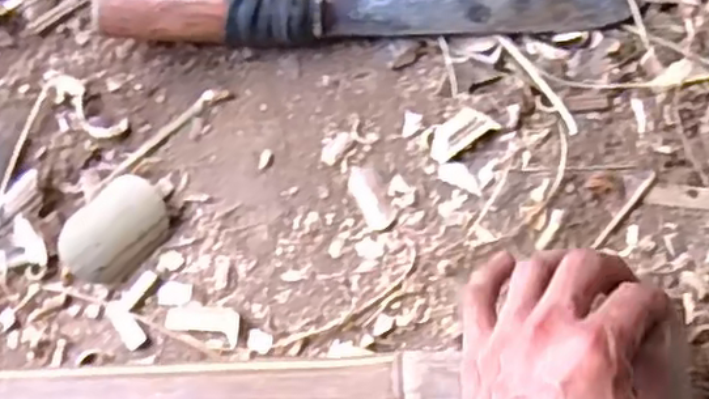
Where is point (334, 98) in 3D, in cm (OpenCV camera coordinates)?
(-1.1, -6.2, 52.9)

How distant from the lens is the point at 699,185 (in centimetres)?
49.7

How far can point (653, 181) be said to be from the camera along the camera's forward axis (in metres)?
0.50

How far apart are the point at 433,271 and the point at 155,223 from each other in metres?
0.18

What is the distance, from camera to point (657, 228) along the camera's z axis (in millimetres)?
494

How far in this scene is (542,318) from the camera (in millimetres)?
342

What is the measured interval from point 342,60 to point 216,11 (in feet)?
0.27

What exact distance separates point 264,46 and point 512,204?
0.18 m

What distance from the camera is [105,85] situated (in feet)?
1.80

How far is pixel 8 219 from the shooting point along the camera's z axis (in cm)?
52.9

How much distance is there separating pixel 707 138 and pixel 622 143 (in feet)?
0.17

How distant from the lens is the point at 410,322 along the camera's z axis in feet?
1.61

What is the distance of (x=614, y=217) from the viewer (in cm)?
49.9

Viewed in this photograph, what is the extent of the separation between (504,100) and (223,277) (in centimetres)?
20.8

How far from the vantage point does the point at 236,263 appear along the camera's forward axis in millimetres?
515

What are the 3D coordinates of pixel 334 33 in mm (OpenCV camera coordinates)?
(-11, -102, 523)

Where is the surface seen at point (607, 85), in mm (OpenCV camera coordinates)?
(159, -70, 512)

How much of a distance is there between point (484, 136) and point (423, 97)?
46 mm
